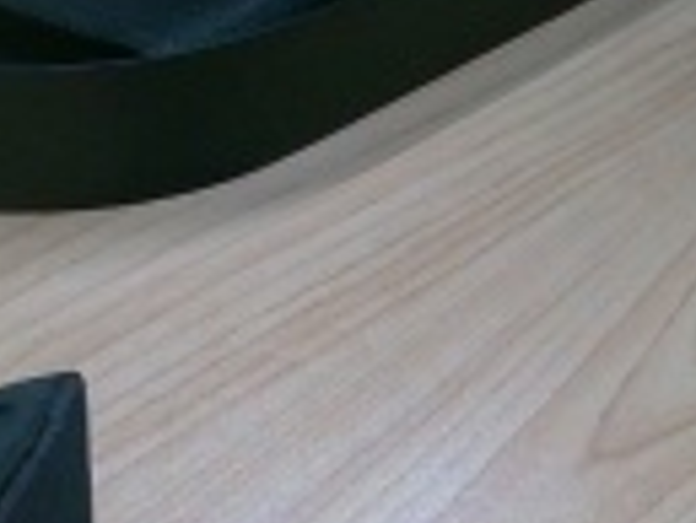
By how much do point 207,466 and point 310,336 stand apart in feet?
0.11

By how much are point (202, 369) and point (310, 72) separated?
0.239ft

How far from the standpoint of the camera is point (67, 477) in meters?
0.09

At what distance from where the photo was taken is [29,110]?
21.4cm

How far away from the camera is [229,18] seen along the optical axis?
0.815ft

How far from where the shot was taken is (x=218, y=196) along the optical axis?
0.23 metres

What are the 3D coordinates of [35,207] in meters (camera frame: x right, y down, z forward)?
(-0.061, -0.010, 0.227)

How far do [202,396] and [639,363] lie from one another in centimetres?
7.4

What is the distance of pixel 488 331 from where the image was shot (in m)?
0.20

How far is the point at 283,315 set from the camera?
8.14 inches

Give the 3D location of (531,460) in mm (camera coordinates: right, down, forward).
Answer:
(28, 31, 181)

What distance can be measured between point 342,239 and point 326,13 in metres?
0.04

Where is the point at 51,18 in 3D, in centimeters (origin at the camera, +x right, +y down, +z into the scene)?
(-6.1, -4.9, 24.5)

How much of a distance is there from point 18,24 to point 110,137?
0.150 feet

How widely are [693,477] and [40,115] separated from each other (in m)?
0.13

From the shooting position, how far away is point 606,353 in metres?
0.20

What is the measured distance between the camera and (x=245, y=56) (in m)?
0.23

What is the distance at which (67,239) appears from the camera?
0.727 feet
